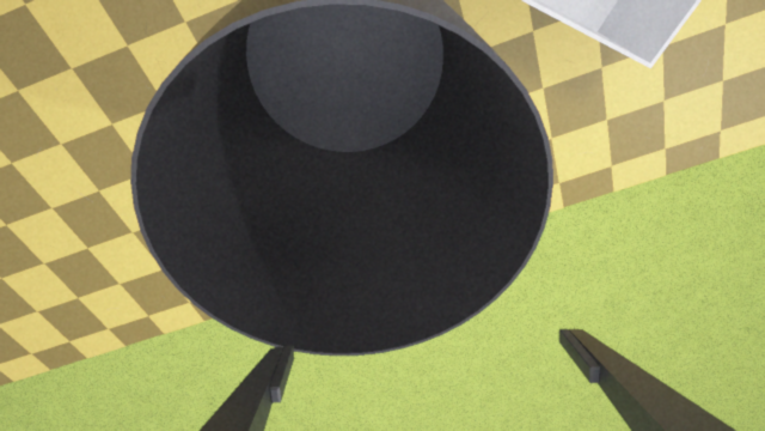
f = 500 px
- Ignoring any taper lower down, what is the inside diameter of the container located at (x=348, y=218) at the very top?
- about 12.1 centimetres
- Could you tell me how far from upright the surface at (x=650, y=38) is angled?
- about 0°
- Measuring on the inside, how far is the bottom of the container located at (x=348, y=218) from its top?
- about 15.2 centimetres
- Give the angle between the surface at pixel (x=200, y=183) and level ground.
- about 88°
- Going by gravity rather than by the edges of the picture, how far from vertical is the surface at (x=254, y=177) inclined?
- about 3°
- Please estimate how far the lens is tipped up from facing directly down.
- about 34°
